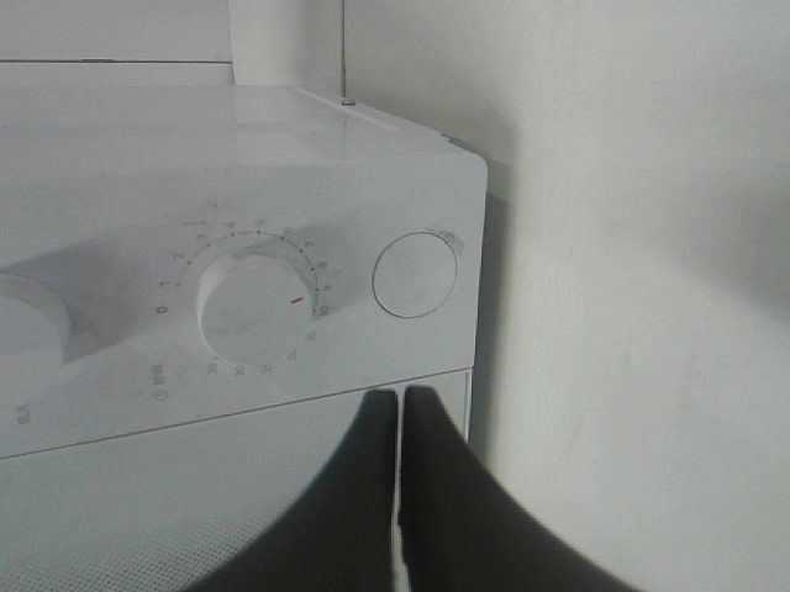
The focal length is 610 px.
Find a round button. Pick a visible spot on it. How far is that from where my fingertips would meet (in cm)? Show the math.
Where the fingertips would meet: pixel (396, 432), depth ~ 12.0 cm
Round button: pixel (415, 275), depth ~ 23.5 cm
Forward = object depth - fingertip depth = 23.5 - 12.0 = 11.5 cm
Right of the fingertips ~ 0.7 cm
Down from the fingertips ~ -3.0 cm
Straight-line distance = sqrt(forward**2 + right**2 + down**2) = sqrt(11.5**2 + 0.7**2 + (-3.0)**2) = 11.9 cm
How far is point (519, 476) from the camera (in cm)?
26.3
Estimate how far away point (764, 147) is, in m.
0.14
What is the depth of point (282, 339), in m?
0.21
